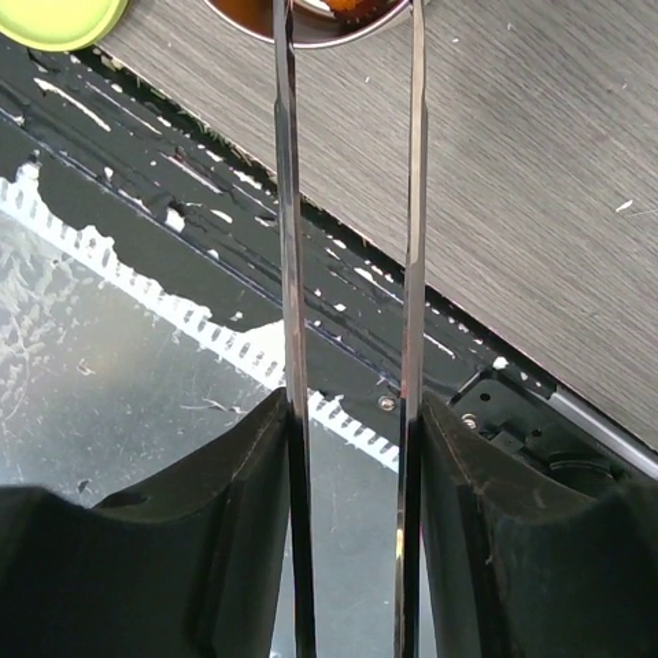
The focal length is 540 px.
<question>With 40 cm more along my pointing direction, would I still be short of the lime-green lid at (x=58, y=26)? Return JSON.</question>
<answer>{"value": false}</answer>
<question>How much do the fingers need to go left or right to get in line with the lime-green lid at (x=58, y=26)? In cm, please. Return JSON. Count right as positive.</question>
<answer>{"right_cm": -15.3}</answer>
